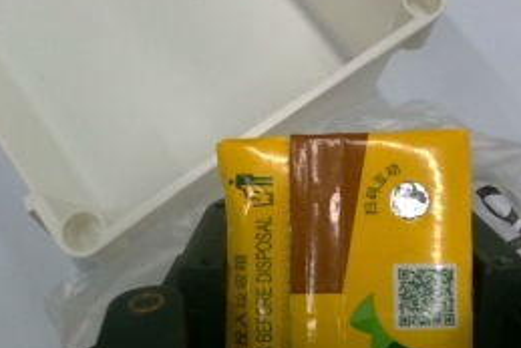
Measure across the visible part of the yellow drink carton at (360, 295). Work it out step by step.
Physical span ≈ 4.3 cm
Edge pixels: (226, 299), (473, 292)
Span in the image = √((473 − 226)² + (299 − 292)²) = 247 px
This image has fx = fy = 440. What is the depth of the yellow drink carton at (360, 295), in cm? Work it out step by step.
Distance = focal length × physical span / span in the image = 440 × 4.3 / 247 = 7.7 cm
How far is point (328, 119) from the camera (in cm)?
23.0
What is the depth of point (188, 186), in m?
0.175
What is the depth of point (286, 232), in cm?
7.7
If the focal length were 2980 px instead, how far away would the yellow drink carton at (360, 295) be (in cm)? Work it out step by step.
Distance = focal length × physical span / span in the image = 2980 × 4.3 / 247 = 51.9 cm
